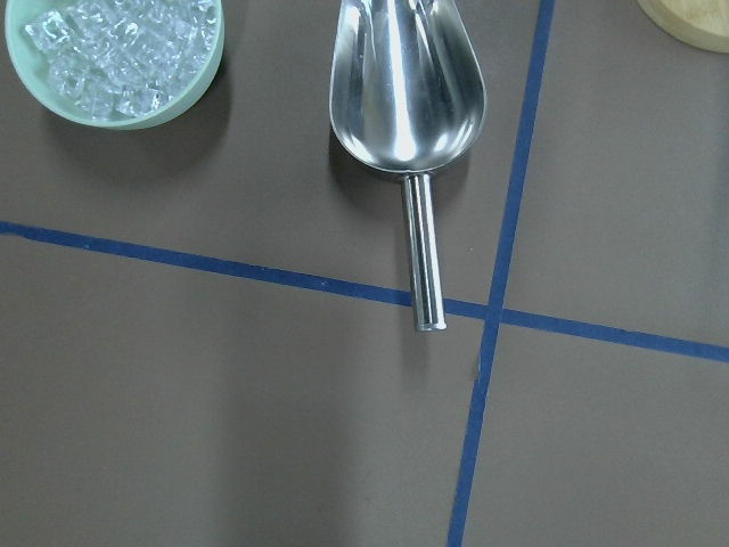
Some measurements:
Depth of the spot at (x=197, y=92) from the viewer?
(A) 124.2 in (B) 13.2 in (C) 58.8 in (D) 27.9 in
B
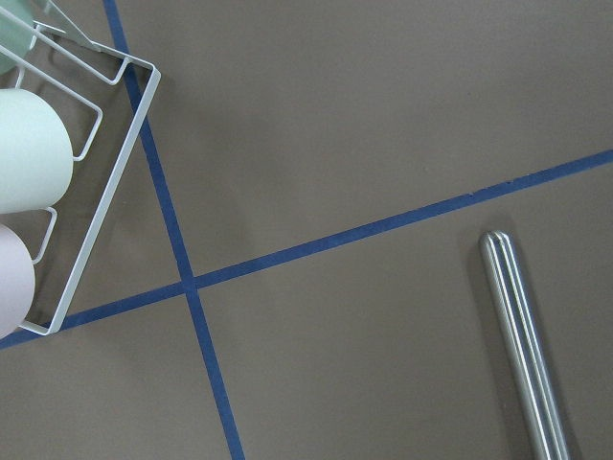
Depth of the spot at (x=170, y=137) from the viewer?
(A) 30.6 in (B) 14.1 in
B
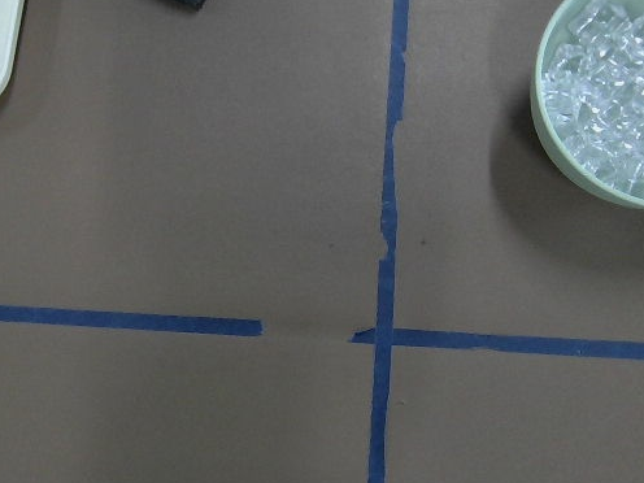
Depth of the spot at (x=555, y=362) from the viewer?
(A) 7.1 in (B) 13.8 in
B
